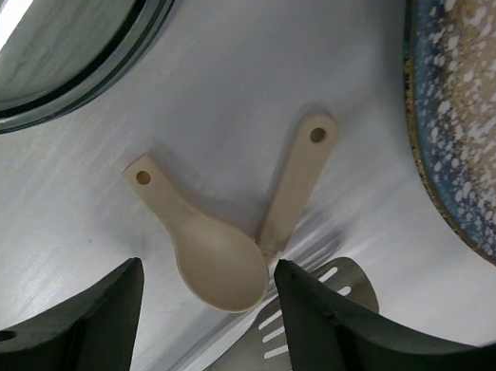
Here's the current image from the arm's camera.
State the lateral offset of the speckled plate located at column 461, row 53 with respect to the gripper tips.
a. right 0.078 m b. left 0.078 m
a. right 0.078 m
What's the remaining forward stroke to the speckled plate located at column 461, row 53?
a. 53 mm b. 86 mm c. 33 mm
c. 33 mm
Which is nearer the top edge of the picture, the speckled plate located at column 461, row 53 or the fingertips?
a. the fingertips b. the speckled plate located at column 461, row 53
b. the speckled plate located at column 461, row 53
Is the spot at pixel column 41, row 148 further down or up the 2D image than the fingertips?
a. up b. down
a. up
